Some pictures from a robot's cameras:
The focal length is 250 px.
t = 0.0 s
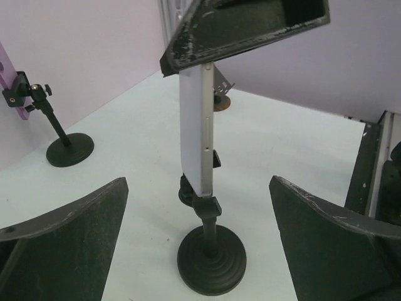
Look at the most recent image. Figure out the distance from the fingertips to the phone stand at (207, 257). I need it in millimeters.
About 293 millimetres.

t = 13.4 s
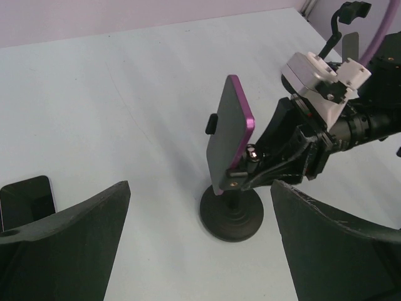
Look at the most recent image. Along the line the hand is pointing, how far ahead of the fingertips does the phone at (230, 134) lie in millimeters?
About 96 millimetres.

